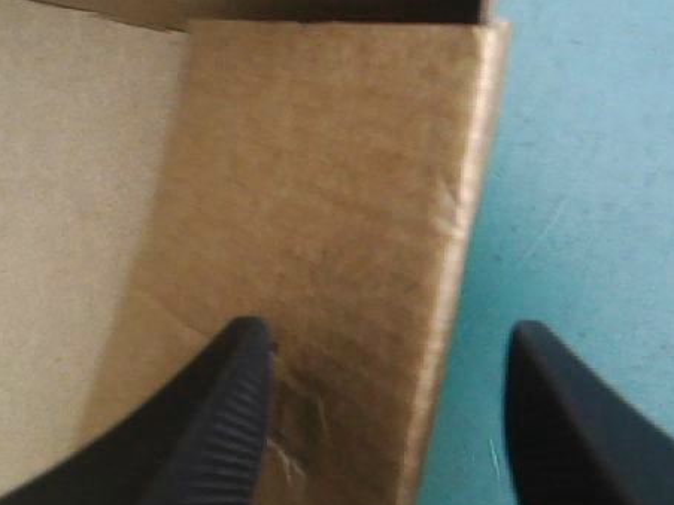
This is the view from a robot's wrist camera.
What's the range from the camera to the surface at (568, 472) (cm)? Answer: 9.0
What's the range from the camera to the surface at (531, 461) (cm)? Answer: 10.6
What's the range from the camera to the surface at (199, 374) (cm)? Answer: 10.0
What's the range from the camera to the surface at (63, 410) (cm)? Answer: 22.5
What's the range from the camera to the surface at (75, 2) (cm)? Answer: 20.2
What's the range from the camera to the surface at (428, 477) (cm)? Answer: 21.7
